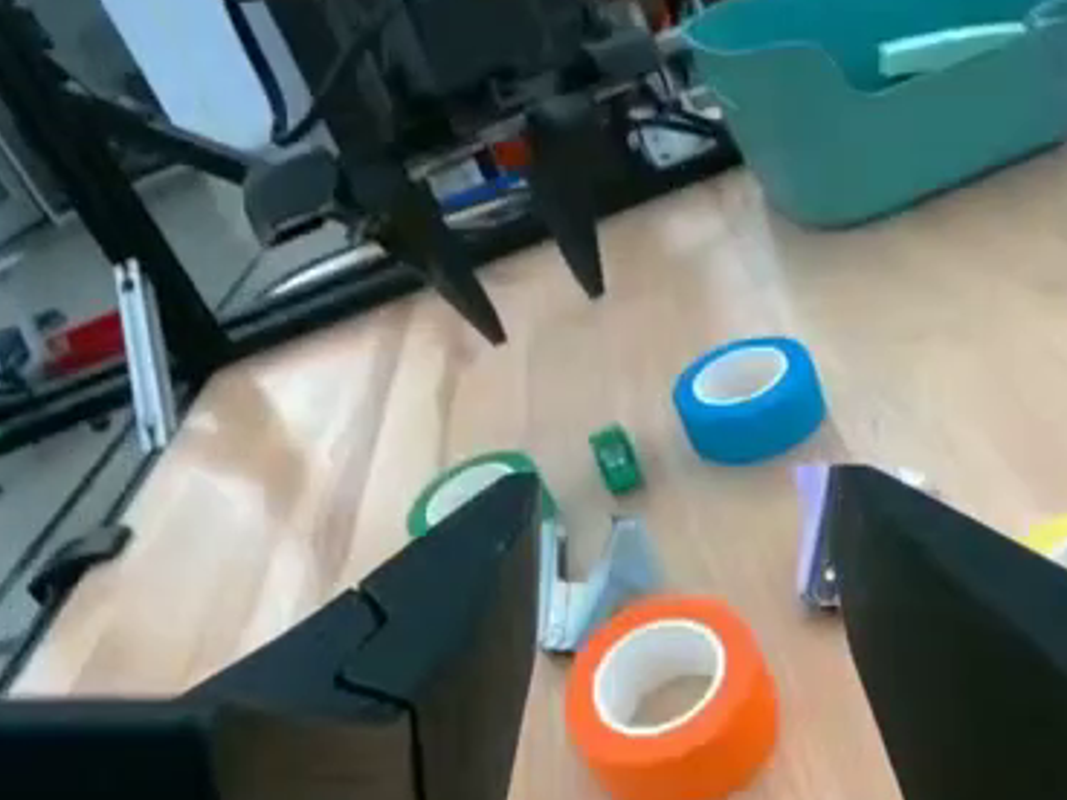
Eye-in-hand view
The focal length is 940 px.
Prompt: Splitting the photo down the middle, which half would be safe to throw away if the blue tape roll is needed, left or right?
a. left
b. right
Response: a

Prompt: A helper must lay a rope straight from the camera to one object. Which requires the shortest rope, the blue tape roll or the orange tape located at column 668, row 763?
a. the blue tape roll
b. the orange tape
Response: b

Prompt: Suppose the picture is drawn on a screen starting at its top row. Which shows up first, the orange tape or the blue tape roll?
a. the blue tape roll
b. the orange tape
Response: a

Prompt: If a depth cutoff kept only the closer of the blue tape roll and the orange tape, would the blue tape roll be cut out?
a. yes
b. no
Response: a

